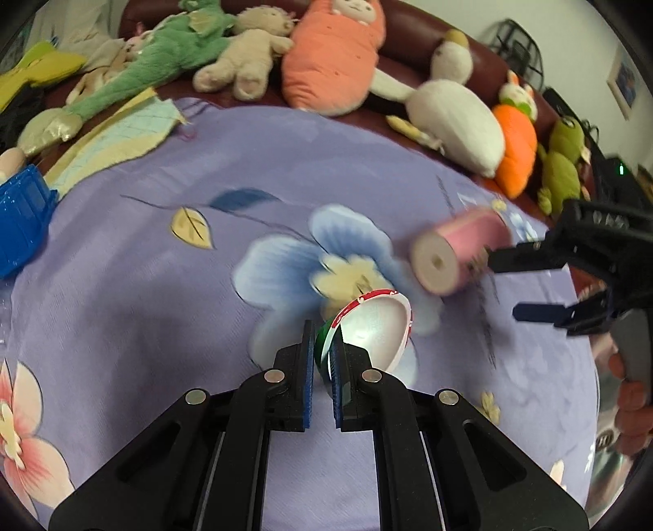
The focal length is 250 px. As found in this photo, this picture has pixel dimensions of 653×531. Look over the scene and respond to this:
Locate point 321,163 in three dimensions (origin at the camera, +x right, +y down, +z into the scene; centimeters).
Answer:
(0.2, -11.5, 26.8)

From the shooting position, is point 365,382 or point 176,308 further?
point 176,308

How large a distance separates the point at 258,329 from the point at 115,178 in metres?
0.22

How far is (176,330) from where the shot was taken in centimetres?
13.6

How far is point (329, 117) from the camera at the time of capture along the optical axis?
0.52m

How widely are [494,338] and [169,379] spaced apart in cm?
27.1

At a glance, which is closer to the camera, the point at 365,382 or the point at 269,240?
the point at 365,382

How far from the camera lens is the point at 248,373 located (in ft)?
0.44

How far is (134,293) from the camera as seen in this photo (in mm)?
139

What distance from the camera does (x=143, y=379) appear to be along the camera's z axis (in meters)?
0.11

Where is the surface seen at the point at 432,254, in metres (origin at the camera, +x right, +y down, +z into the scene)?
(0.089, -0.009, 0.184)

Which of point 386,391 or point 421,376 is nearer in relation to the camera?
point 386,391

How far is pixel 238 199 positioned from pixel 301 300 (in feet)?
0.36

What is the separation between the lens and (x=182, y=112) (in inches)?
10.58

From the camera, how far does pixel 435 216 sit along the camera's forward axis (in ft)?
0.89

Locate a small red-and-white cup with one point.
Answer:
(376, 331)

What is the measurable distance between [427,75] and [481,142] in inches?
17.10

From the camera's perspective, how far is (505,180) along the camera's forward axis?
63.5 cm
